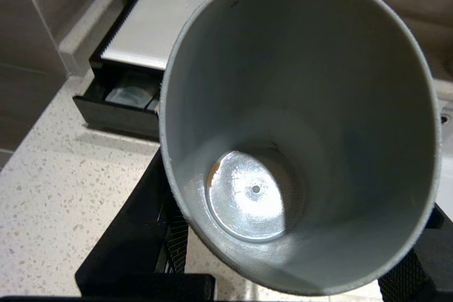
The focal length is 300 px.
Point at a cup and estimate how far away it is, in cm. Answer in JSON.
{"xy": [297, 136], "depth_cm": 12.1}
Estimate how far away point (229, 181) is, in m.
0.128
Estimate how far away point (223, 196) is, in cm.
12.4
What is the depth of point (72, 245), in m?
0.274
